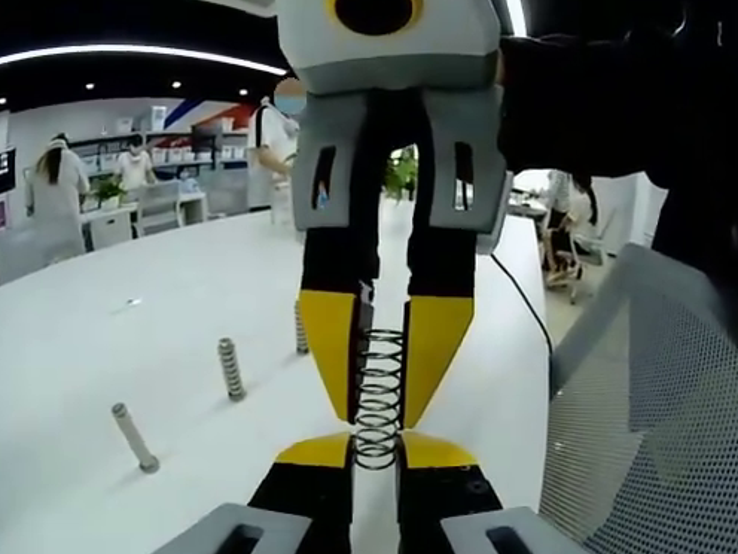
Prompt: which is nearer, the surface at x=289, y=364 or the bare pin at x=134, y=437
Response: The bare pin at x=134, y=437

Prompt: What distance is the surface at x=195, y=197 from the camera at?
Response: 102.2 inches

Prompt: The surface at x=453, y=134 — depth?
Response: 4.1 inches

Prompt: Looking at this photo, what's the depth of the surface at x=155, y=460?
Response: 6.3 inches

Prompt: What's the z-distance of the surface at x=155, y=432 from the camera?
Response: 7.4 inches

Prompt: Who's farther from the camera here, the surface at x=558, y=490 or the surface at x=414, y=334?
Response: The surface at x=558, y=490

